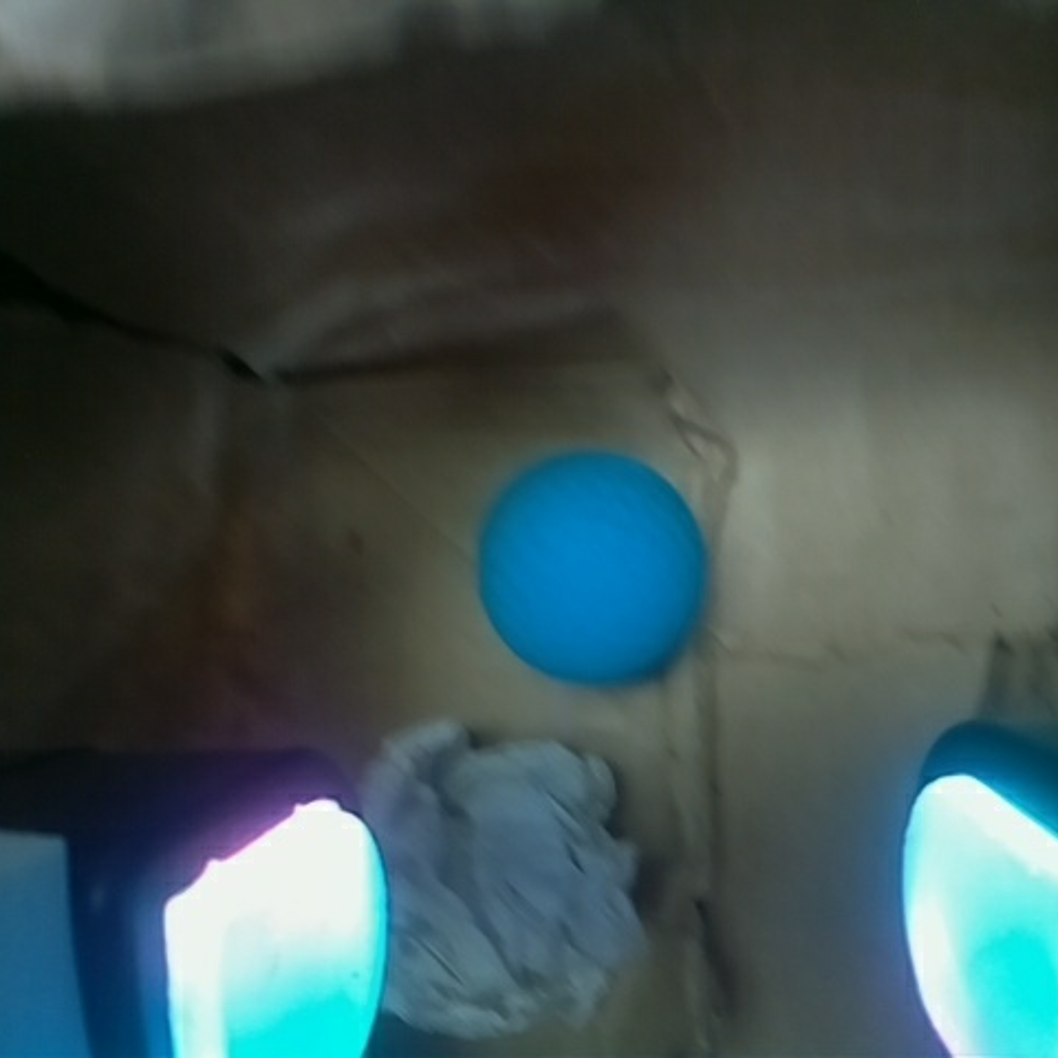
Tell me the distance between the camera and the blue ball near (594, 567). roughly 12.2cm
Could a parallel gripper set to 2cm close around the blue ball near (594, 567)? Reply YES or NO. NO
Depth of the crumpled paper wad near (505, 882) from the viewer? roughly 11.5cm
